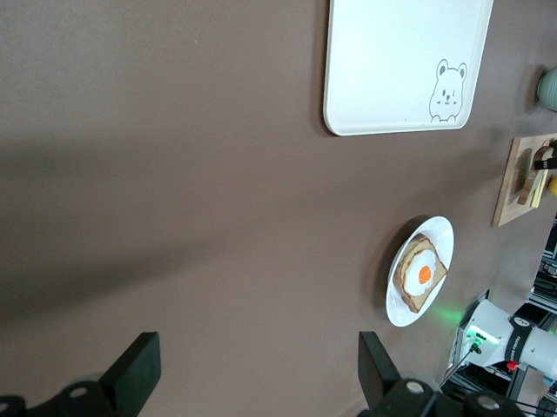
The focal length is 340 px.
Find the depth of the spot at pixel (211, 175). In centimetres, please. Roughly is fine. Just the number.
33
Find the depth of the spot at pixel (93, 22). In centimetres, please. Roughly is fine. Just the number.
24
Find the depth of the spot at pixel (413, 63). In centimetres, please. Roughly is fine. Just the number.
49
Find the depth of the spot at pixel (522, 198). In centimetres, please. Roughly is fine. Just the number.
96
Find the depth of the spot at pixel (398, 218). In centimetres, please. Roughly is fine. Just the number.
58
